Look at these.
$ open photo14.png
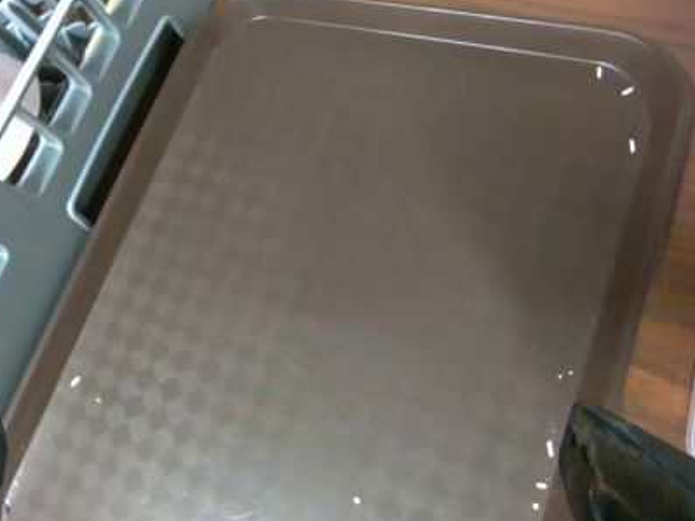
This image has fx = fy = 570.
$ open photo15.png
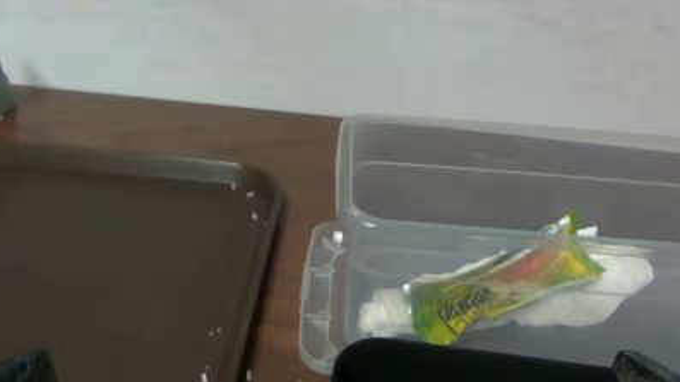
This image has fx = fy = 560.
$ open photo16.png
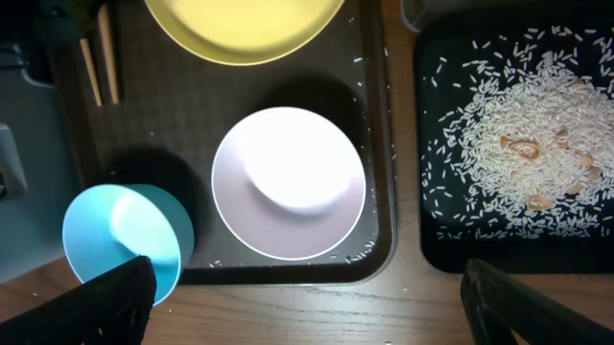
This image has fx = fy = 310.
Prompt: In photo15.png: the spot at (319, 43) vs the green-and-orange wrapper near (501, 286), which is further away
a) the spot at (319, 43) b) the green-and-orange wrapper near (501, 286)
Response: a) the spot at (319, 43)

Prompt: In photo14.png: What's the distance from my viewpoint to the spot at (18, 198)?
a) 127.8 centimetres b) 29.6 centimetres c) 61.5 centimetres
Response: b) 29.6 centimetres

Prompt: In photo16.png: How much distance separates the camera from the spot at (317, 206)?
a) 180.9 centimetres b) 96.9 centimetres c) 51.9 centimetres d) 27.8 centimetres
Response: d) 27.8 centimetres

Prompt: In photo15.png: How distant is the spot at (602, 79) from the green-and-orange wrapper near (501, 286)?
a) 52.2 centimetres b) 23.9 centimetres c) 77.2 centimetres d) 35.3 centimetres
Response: d) 35.3 centimetres

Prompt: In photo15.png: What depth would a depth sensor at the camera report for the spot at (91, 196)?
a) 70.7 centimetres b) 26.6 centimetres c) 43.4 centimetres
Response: c) 43.4 centimetres

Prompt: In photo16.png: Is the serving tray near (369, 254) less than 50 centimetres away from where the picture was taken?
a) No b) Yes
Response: b) Yes

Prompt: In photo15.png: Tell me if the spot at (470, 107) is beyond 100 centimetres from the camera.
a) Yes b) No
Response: b) No

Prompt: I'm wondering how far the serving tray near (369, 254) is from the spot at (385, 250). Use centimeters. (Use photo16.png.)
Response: 1.6 centimetres.

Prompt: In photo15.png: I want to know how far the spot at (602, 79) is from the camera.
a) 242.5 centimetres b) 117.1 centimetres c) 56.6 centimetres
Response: c) 56.6 centimetres

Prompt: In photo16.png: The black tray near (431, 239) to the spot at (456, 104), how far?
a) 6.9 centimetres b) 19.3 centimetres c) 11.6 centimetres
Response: c) 11.6 centimetres

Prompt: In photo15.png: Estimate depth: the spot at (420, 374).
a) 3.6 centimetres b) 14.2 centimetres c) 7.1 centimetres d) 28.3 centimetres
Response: d) 28.3 centimetres

